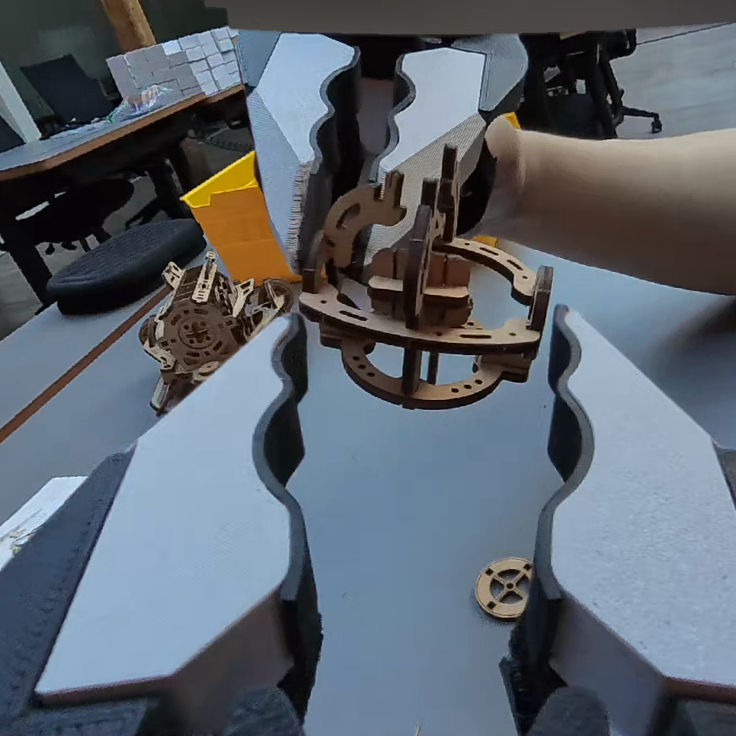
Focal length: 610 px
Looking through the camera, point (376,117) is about 222 mm away.
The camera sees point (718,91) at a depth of 3349 mm.
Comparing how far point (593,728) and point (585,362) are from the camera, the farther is point (585,362).
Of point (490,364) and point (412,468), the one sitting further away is point (412,468).
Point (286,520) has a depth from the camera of 82 mm.
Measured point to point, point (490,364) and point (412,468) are 207 mm apart.
